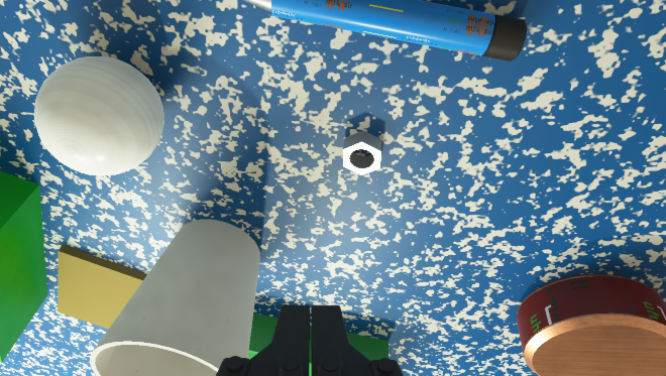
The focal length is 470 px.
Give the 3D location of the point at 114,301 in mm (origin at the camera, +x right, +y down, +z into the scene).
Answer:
(-179, 93, 377)

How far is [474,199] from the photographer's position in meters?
0.264

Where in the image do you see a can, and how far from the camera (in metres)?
(598, 333), 0.274 metres

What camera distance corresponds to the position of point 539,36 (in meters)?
0.199

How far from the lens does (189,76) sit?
0.757ft

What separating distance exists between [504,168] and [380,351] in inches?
7.41

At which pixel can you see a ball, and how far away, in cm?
[99,115], 19.3 cm

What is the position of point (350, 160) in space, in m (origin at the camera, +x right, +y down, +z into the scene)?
(0.009, -0.014, 0.244)

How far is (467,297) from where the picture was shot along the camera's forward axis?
1.066ft

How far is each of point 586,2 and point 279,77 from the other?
0.133 meters

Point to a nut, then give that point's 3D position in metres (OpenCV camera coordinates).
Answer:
[358, 160], at (0.013, -0.015, 0.250)

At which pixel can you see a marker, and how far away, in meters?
(380, 14), 0.183 meters

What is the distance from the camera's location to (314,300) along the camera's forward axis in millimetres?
350

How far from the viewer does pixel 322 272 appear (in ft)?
1.070

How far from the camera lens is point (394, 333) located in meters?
0.366

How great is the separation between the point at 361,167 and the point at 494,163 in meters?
0.068

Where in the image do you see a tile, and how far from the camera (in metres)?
[93, 286], 0.366 metres

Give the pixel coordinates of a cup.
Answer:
(184, 320)

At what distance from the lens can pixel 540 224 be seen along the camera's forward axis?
0.271 m
